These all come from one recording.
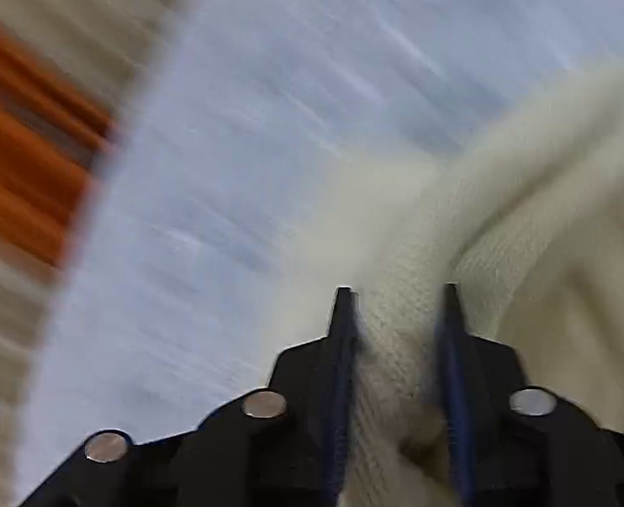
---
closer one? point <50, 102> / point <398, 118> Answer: point <398, 118>
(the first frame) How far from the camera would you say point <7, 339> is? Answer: 122.3 cm
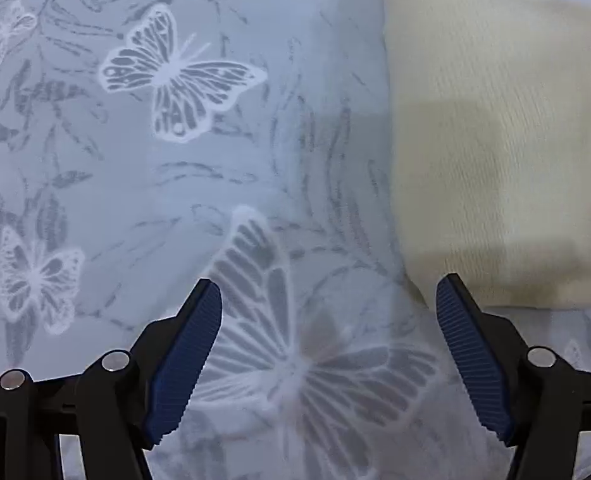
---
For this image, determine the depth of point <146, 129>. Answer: 22.3 cm
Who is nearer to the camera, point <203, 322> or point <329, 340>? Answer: point <203, 322>
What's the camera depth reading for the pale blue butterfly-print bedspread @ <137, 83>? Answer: 23.0 cm
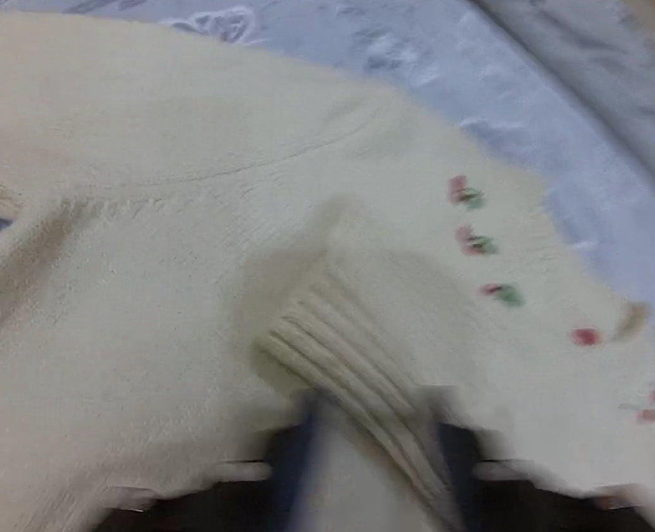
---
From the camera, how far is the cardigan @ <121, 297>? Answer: 12.8 cm
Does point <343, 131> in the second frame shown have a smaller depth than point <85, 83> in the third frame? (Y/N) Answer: N
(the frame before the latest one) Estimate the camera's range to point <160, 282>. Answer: 20.2 cm
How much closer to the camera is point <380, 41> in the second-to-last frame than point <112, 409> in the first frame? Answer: 26.4 cm
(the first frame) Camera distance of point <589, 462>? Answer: 6.6 cm
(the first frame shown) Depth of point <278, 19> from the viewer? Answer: 69.5 cm
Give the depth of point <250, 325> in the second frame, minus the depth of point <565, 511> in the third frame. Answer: 14.1 cm
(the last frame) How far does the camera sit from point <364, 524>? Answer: 11.7 cm
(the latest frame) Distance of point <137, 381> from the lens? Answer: 11.6 cm
